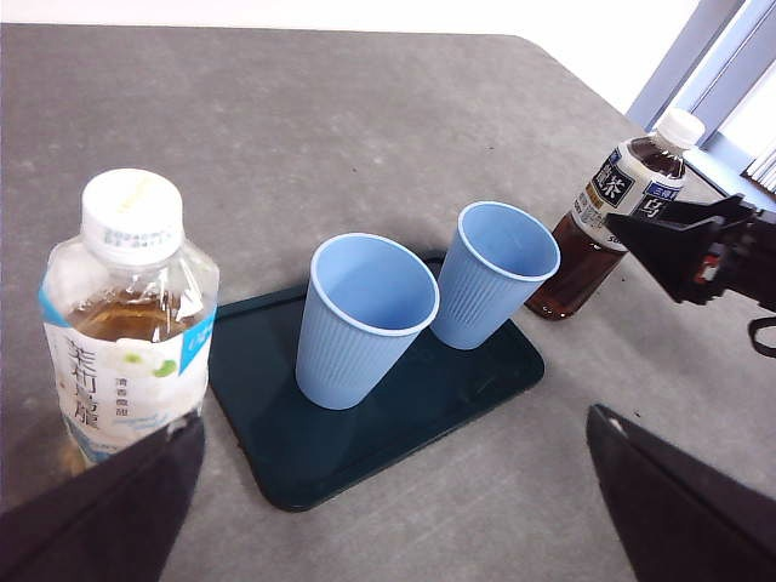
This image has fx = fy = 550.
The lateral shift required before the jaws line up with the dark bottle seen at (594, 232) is 16.7 centimetres right.
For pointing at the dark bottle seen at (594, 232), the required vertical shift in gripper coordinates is down.
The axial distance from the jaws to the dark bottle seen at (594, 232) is 35.4 centimetres.
